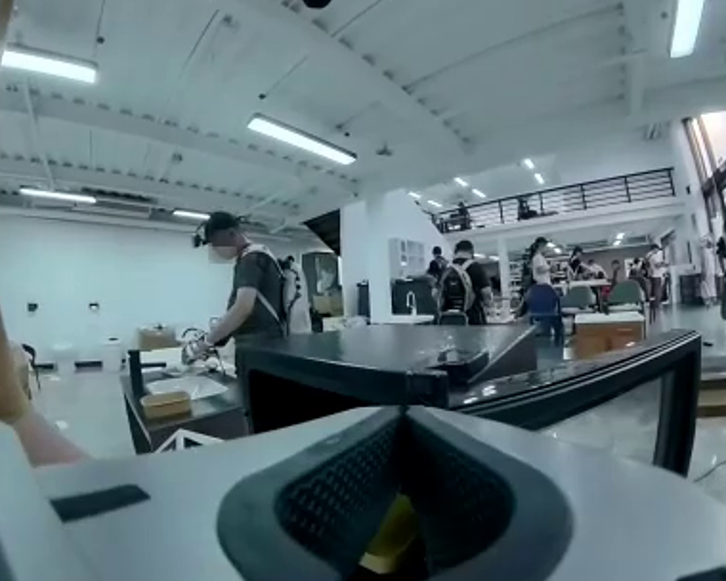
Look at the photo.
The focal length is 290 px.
The front-to-back separation from pixel [243, 270] back to pixel [360, 180] is 270 cm.
With pixel [646, 58] set to zero depth, pixel [514, 132] sits at 155 cm.
The distance from pixel [360, 180] to pixel [514, 132] is 234 cm.
The depth of pixel [635, 323] is 181 cm.
The direct distance between pixel [405, 127] and pixel [461, 41] works out to 124 cm.
Relative to the camera, pixel [461, 41] sits at a depth of 158 cm.
In this image, the depth of pixel [405, 127] is roughly 280 cm.
